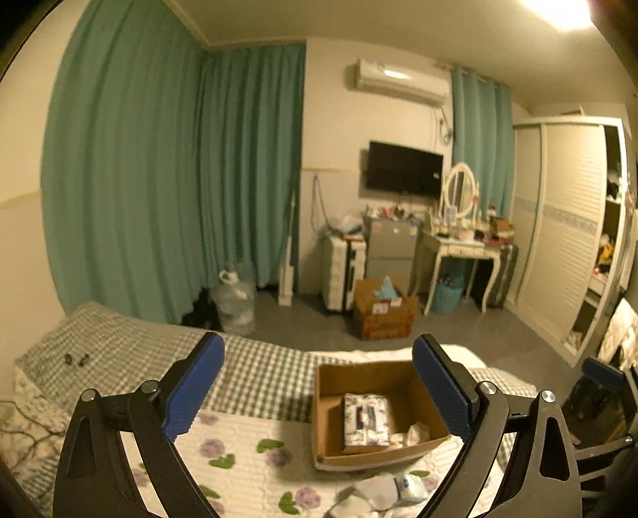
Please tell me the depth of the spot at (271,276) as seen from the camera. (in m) 2.330 m
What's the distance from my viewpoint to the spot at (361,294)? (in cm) 186.7 cm
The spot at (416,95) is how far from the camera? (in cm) 165.2 cm
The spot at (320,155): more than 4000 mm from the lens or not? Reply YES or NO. NO
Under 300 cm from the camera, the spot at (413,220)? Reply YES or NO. YES
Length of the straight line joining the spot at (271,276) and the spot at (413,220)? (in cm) 138.4 cm
